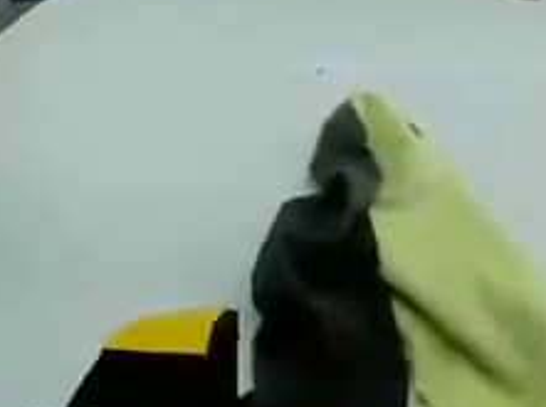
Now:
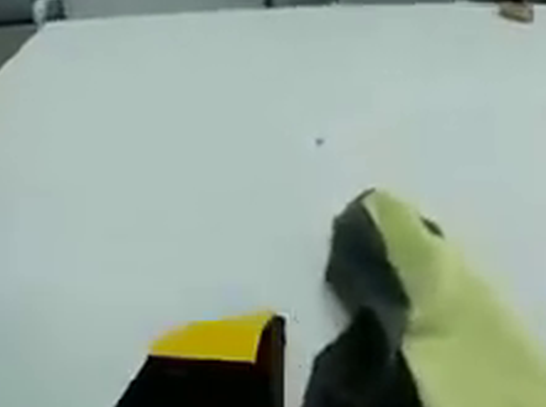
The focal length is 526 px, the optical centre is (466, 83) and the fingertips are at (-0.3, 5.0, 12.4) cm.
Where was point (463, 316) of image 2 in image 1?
[433, 196]
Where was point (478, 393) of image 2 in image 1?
[440, 261]
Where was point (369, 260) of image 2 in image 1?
[350, 149]
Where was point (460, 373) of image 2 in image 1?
[424, 241]
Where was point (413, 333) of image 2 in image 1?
[381, 206]
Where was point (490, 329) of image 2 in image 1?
[460, 210]
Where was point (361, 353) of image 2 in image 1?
[325, 203]
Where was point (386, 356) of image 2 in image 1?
[347, 205]
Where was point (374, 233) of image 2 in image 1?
[357, 124]
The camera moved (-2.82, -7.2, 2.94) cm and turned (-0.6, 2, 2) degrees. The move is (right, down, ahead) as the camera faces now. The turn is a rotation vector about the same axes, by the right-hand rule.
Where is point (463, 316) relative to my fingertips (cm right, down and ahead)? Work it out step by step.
Same point in image 1: (433, 196)
Lens distortion: too large to triangulate
Estimated depth ≈ 29.7 cm
Right of the camera ≈ -0.2 cm
Down from the camera ≈ 14.2 cm
From the fingertips = (right, down, depth) − fingertips = (-0.2, 14.2, 29.7) − (-0.3, 5.0, 12.4) = (0.1, 9.2, 17.3) cm
Would the fingertips close on that exact spot? no
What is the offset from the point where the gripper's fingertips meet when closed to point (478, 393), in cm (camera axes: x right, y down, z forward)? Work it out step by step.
Same point in image 1: (440, 261)
Lens distortion: too large to triangulate
Estimated depth ≈ 24.0 cm
Right of the camera ≈ 0.6 cm
Down from the camera ≈ 16.2 cm
From the fingertips = (right, down, depth) − fingertips = (0.6, 16.2, 24.0) − (-0.3, 5.0, 12.4) = (0.9, 11.2, 11.6) cm
Would the fingertips close on that exact spot? no
